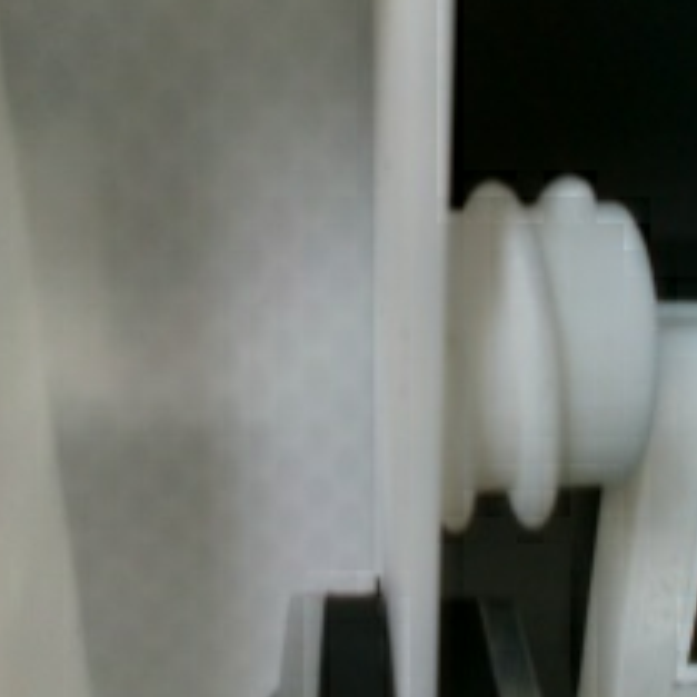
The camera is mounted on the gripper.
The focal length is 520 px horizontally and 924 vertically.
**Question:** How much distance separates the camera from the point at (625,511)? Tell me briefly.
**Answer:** Somewhere near 9.5 centimeters.

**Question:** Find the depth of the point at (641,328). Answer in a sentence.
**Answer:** It's about 8.7 centimeters away.

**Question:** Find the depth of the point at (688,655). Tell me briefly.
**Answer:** Roughly 9.9 centimeters.

